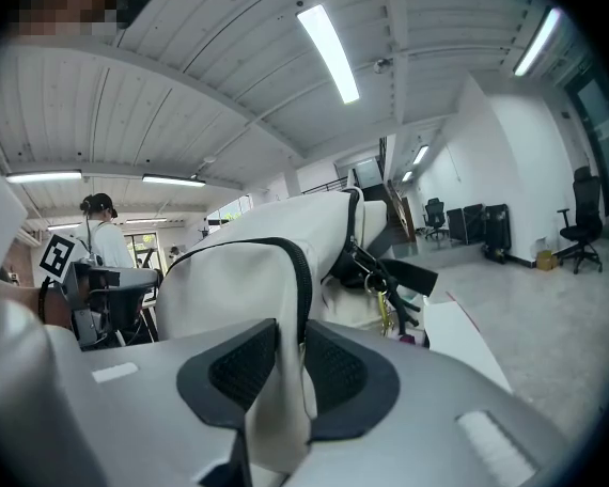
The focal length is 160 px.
- depth order the spot at column 342, row 387 vs the spot at column 294, row 297 - farther: the spot at column 294, row 297
- depth order the spot at column 165, row 283 vs the zipper seen at column 300, row 275 - farther: the spot at column 165, row 283
- depth order the spot at column 206, row 186 vs the spot at column 269, row 335 - farther: the spot at column 206, row 186
- depth order the spot at column 286, row 391 vs the spot at column 191, row 211 - farther: the spot at column 191, row 211
